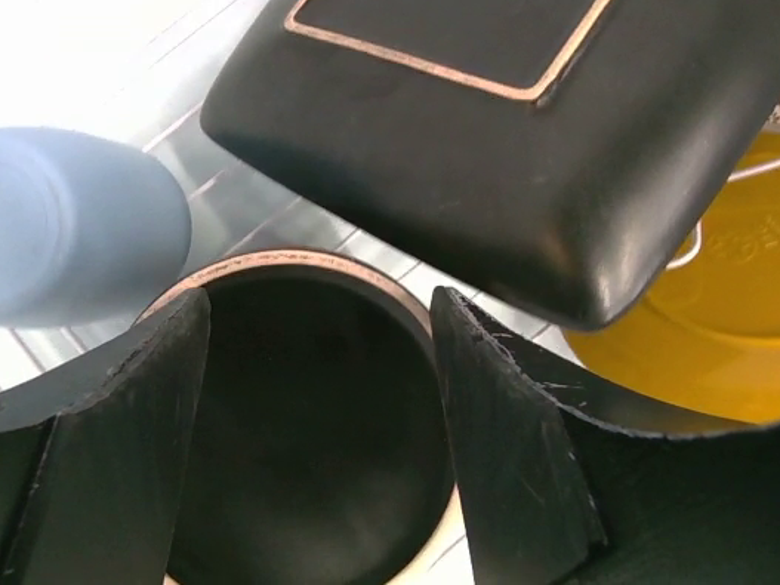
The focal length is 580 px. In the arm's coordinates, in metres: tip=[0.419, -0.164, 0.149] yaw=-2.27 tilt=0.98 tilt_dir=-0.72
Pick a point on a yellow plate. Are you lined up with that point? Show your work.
Yellow plate: pixel (706, 344)
Spot straight below the gripper: (317, 302)
Gap right in the image: about 0.143 m
Gap up in the image: about -0.018 m
Image right, in the arm's axes = (cos(yaw), sin(yaw)) = (cos(-2.27), sin(-2.27)) = (-0.644, -0.765)
Image up, in the arm's axes = (-sin(yaw), cos(yaw)) = (0.765, -0.644)
Move = gap right * image right + gap up * image up = 0.143 * (-0.644, -0.765) + (-0.018) * (0.765, -0.644) = (-0.106, -0.098) m
Target = tip + move = (0.419, -0.164) + (-0.106, -0.098) = (0.313, -0.262) m
Length of the move = sqrt((-0.106)^2 + (-0.098)^2) = 0.144 m
Lined up (within 0.02 m)? 0.144 >= 0.02, so no
